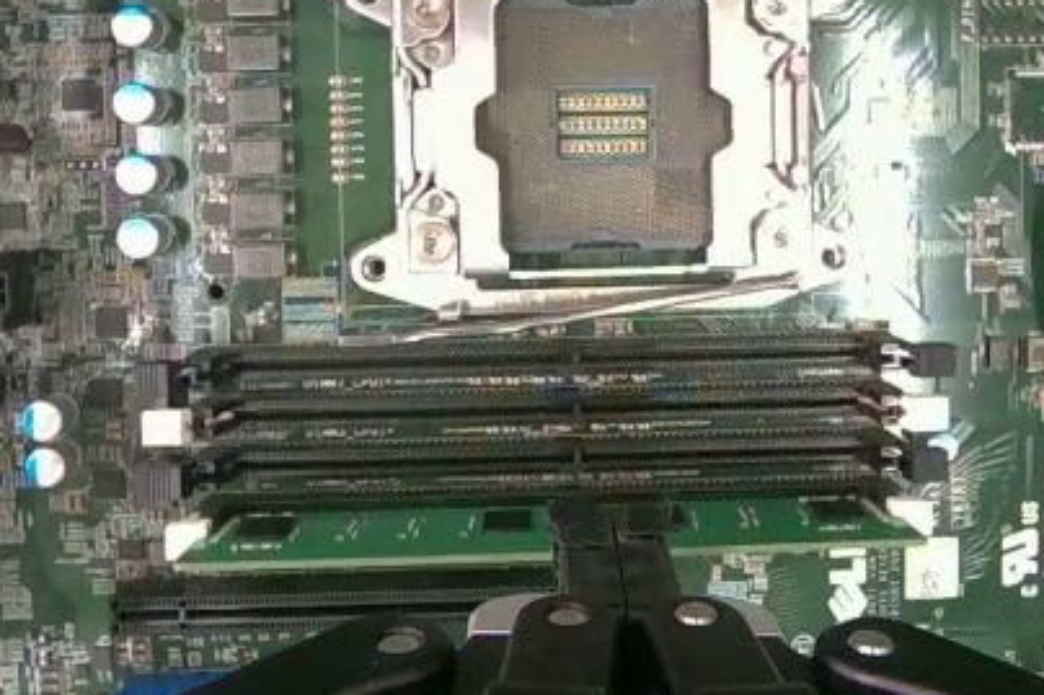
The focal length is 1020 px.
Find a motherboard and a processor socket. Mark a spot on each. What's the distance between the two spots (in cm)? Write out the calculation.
Motherboard: pixel (453, 107), depth: about 20.0 cm
Processor socket: pixel (603, 94), depth: about 20.7 cm
Difference across the image: about 3.0 cm
Depth difference = 20.7 - 20.0 = 0.7 cm
Distance = sqrt(difference across the image^2 + depth difference^2) = sqrt(3.0^2 + 0.7^2) = 3.1 cm
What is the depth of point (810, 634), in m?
0.216
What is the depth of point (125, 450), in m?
0.209
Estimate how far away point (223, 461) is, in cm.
20.2
